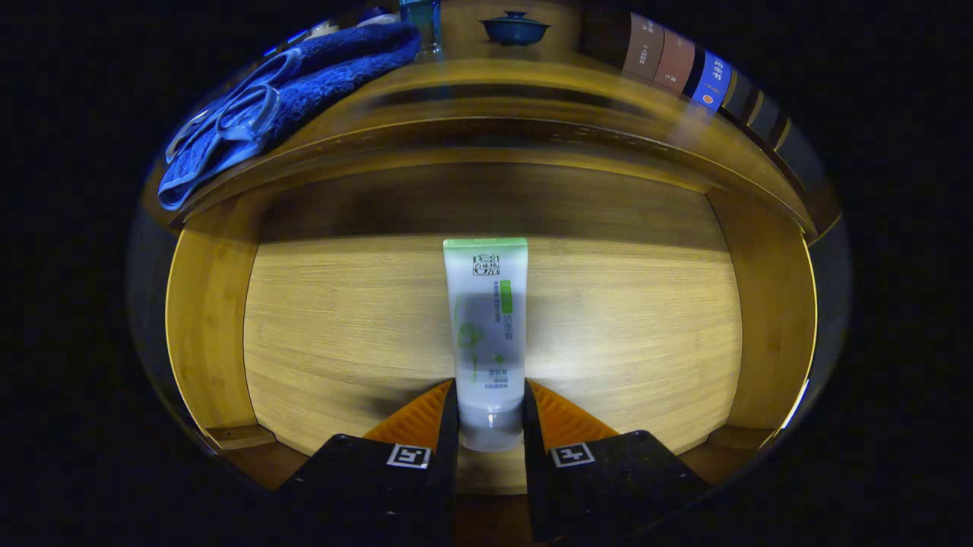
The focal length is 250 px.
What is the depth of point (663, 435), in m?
0.14
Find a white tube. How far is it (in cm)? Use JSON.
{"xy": [486, 327], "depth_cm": 12.1}
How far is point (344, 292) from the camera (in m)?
0.17
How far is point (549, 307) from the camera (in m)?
0.16
